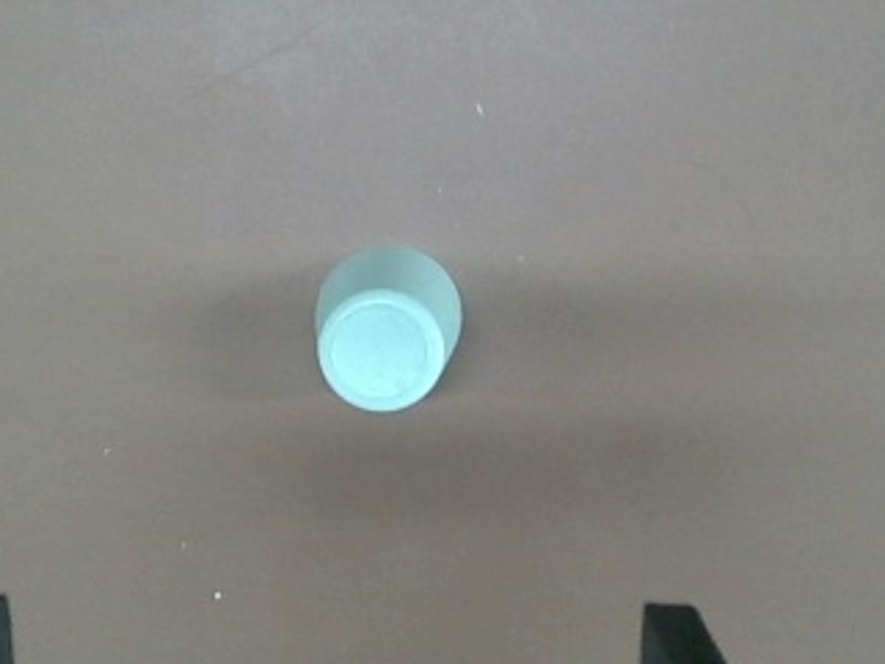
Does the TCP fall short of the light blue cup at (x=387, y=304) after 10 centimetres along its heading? Yes.
